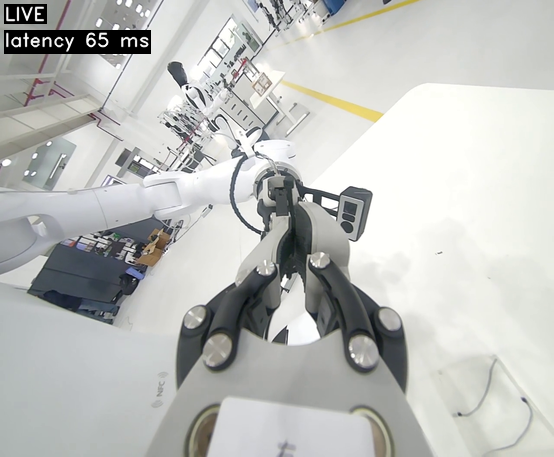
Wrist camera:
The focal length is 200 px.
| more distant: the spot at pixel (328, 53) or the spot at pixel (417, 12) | the spot at pixel (328, 53) |
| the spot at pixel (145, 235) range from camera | 4.16 meters |
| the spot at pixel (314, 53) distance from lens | 3.81 meters |
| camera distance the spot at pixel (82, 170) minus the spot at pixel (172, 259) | 1.62 meters |
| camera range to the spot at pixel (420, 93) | 0.61 meters |
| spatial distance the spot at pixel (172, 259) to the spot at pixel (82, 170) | 4.33 meters |
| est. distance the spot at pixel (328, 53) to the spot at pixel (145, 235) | 5.06 meters |
